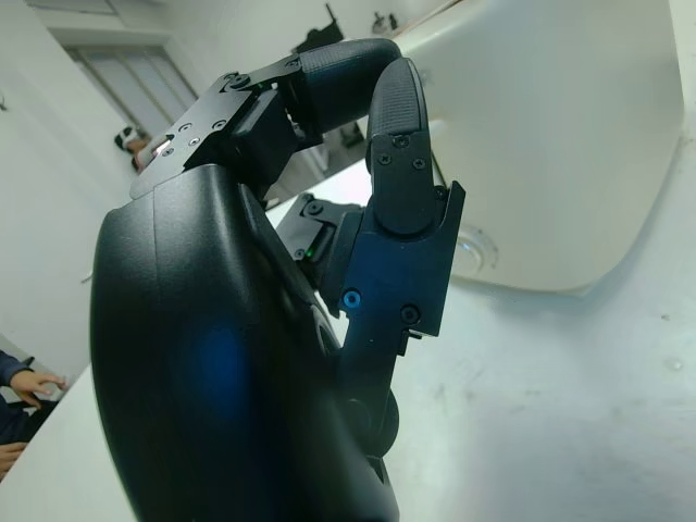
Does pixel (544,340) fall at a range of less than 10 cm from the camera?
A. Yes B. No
B. No
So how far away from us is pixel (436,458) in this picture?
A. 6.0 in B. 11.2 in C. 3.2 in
A. 6.0 in
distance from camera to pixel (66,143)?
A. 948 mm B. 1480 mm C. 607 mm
B. 1480 mm
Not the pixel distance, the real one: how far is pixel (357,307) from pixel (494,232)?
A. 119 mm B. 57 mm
A. 119 mm
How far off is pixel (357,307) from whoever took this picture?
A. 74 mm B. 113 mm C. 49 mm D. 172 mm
A. 74 mm
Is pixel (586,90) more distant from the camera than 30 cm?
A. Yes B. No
B. No
